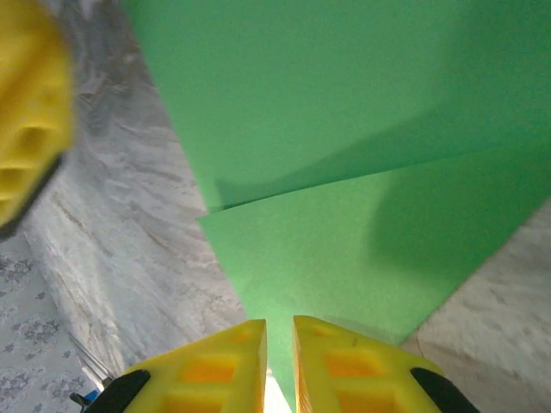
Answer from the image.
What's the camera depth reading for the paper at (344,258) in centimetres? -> 9.0 centimeters
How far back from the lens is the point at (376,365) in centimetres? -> 6.9 centimeters
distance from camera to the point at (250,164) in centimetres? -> 10.4 centimeters
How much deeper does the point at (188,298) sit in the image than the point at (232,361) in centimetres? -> 10.3 centimeters
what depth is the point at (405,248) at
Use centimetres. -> 7.7 centimeters
